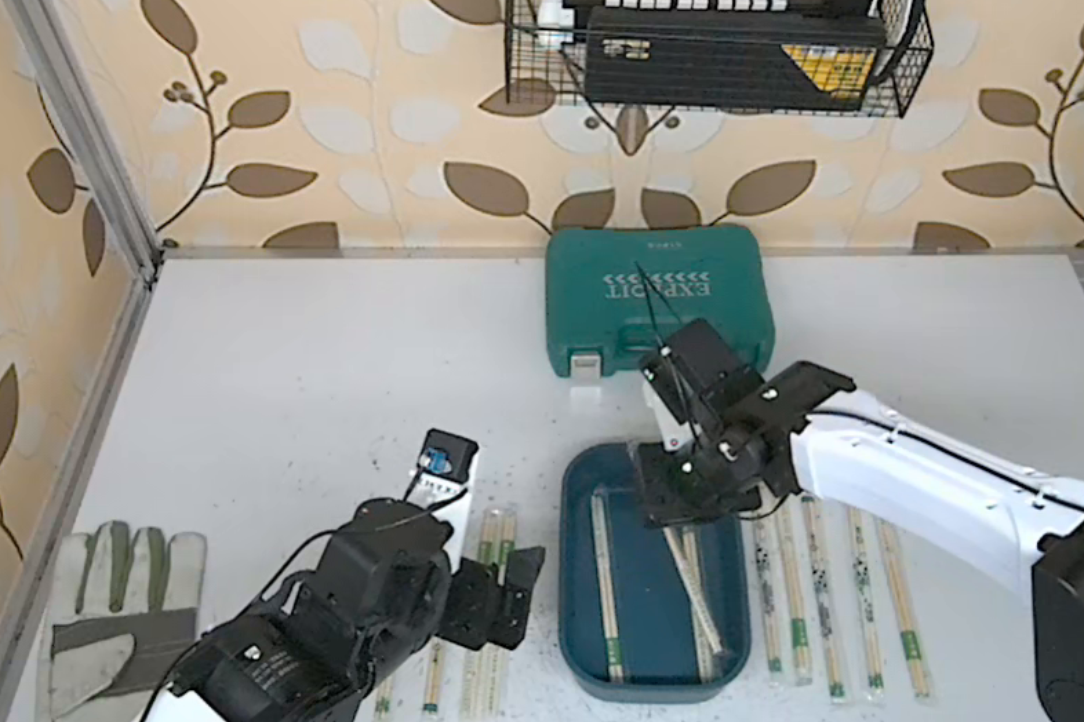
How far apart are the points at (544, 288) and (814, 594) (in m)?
0.445
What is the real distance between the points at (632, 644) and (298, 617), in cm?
40.5
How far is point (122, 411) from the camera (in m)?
1.099
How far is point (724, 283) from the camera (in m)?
1.152
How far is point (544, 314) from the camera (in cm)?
113.9
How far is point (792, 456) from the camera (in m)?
0.649
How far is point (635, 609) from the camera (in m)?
0.943
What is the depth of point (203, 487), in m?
1.025
